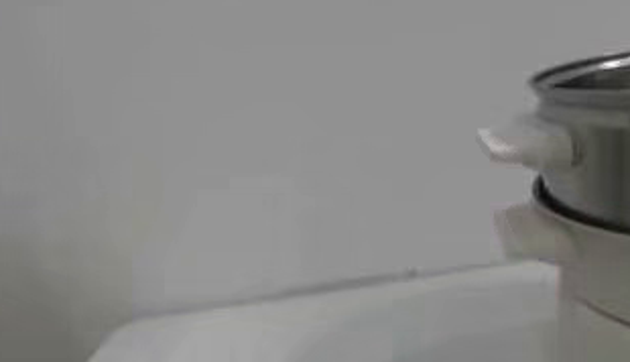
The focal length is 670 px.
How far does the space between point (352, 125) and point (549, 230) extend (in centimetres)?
33.0

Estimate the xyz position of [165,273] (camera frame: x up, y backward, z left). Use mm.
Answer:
(-101, -734, 157)

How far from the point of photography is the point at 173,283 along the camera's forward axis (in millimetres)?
735

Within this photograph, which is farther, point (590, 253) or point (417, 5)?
point (417, 5)

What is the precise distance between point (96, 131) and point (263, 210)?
0.592 feet

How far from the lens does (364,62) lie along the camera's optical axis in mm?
672

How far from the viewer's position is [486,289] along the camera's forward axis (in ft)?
2.123

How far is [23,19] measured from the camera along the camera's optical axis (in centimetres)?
68.4

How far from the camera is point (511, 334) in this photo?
546 mm

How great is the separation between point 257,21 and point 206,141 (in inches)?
5.05

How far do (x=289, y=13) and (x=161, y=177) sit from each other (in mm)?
210

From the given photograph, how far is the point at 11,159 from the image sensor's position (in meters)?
0.715

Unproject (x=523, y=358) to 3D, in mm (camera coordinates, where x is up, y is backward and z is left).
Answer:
(-140, -501, -165)

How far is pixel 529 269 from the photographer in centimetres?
67.3

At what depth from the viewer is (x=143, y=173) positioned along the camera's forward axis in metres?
0.711

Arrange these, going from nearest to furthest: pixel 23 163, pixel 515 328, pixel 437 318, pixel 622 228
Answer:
pixel 622 228 < pixel 515 328 < pixel 437 318 < pixel 23 163

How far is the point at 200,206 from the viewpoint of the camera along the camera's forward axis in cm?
71.5

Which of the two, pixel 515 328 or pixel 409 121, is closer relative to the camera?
pixel 515 328

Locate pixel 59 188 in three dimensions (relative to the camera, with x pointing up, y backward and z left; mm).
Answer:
(-10, -719, 256)

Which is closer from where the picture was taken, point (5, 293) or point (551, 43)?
point (551, 43)

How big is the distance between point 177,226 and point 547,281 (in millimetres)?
386

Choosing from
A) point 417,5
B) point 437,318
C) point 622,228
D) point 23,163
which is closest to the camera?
point 622,228

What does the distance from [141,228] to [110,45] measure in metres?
0.183
